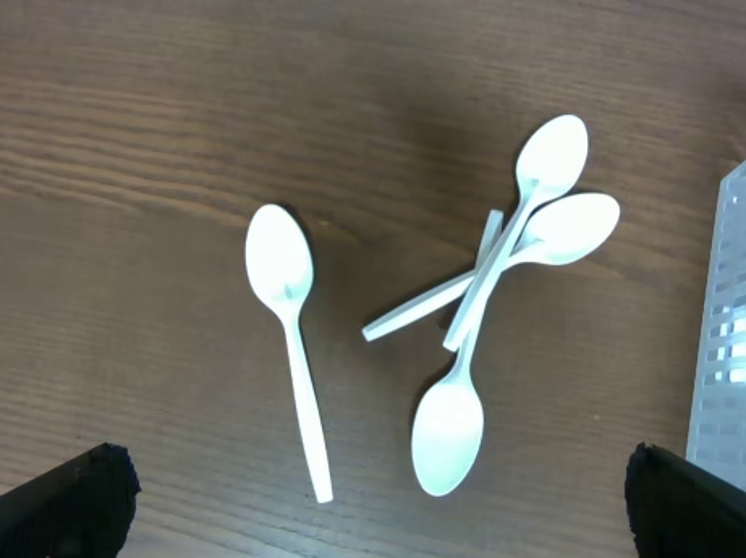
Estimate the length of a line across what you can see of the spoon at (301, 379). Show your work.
Physical span: about 16.7 cm
Endpoints: (267, 206), (326, 500)
Span in pixels = sqrt((326 - 267)^2 + (500 - 206)^2) = 300 px
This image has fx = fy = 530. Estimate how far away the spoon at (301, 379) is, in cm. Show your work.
Depth = focal length * physical span / span in pixels = 530 * 16.7 / 300 = 29.5 cm
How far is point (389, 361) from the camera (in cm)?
30.0
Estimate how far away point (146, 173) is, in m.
0.326
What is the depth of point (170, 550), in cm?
27.7
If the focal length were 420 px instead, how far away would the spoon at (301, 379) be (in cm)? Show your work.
Depth = focal length * physical span / span in pixels = 420 * 16.7 / 300 = 23.4 cm
